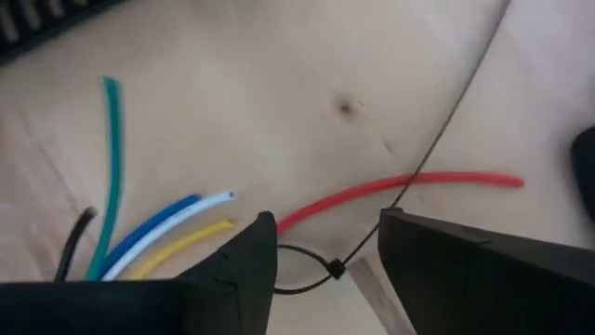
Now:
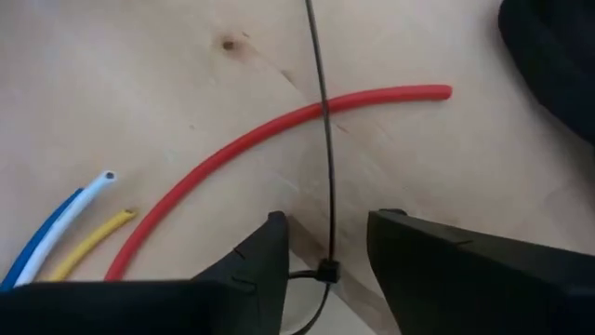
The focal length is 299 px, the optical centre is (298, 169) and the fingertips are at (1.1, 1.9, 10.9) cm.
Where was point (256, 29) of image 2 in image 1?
[369, 102]
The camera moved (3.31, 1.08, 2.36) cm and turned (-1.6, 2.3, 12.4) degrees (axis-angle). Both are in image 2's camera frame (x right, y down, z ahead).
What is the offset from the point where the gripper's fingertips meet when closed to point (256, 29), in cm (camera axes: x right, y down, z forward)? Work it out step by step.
In image 1: (369, 102)
Lens distortion: small
With the camera's turn undone = (369, 102) rotated by (1.6, -2.3, -12.4) degrees = (340, 81)
Disparity in x = 340 − 256 = 84 px
Pixels from centre = 340 − 298 = 42 px
Depth = (focal length × move right − pixels from centre × move ahead) ÷ disparity = (299 × 3.31 − 42 × 2.36) ÷ 84 = (989.69 − 99.12) ÷ 84 = 890.57 ÷ 84 = 10.6 cm
Right of the camera = (x − centre x) × depth ÷ focal length = (256 − 298) × 10.6 ÷ 299 = -1.5 cm
Down from the camera = (y − centre y) × depth ÷ focal length = (29 − 169) × 10.6 ÷ 299 = -5.0 cm
Offset = (right, down, depth) − fingertips = (-1.5, -5.0, 10.6) − (1.1, 1.9, 10.9) = (-2.6, -6.9, -0.3) cm
Between the fingers? no
